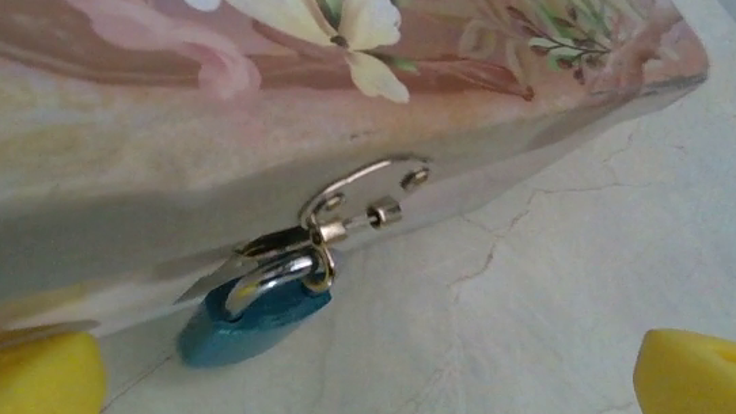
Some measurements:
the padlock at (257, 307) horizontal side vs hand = left
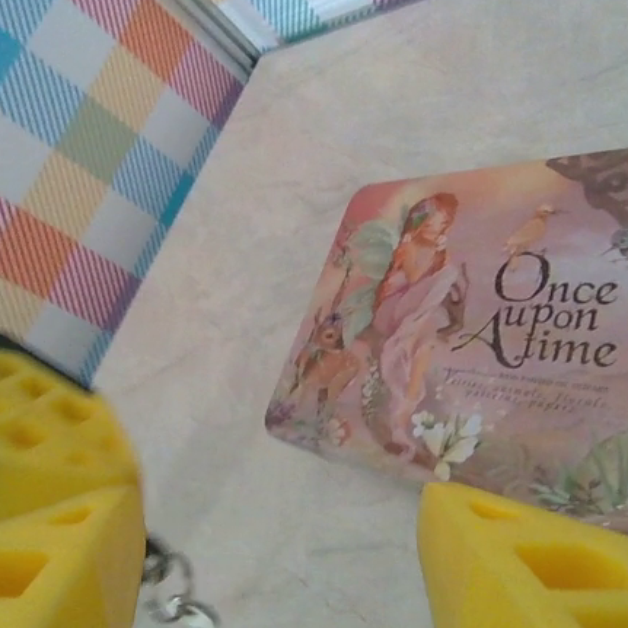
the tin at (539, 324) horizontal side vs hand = right
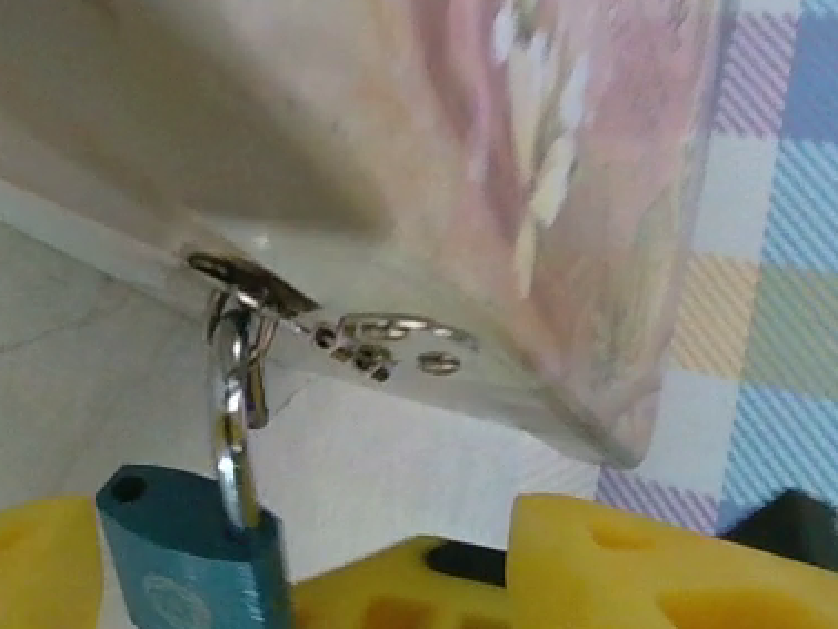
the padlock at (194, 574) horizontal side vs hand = left
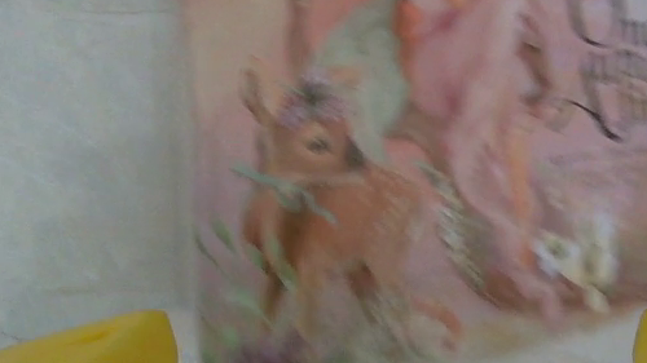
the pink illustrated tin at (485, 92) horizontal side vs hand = right
